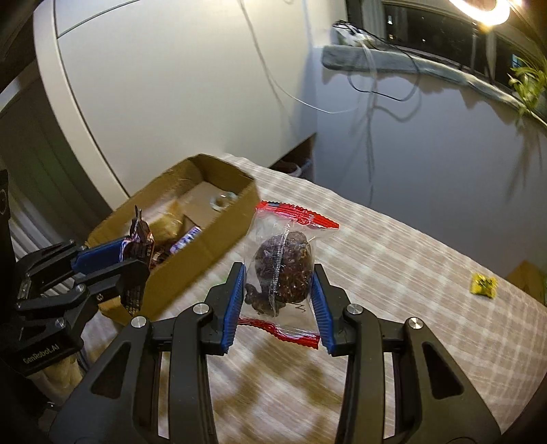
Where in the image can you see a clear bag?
[284,273]

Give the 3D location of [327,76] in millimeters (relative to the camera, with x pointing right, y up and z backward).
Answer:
(162, 430, -534)

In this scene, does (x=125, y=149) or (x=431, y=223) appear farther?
(x=431, y=223)

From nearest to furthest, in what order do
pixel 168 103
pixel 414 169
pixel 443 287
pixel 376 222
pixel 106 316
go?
pixel 106 316 → pixel 443 287 → pixel 376 222 → pixel 168 103 → pixel 414 169

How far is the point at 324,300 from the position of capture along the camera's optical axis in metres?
0.09

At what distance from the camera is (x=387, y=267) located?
21.6cm

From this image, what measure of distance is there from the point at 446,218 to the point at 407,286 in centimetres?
53.5

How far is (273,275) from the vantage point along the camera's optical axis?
10.1cm

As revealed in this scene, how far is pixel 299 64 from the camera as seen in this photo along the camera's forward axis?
1.617 feet

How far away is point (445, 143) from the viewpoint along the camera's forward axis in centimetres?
40.9

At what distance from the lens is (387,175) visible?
0.62 m

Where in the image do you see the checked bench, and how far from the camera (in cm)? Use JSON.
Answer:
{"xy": [427, 273], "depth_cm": 19.8}

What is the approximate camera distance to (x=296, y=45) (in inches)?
17.61

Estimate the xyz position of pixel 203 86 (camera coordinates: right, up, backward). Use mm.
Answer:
(-141, 255, -341)

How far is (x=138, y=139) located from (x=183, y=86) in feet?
0.42

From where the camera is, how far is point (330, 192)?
0.31 meters

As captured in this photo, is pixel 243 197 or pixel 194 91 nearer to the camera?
pixel 243 197

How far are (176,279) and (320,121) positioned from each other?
26.38 inches

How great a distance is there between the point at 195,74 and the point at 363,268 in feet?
1.39
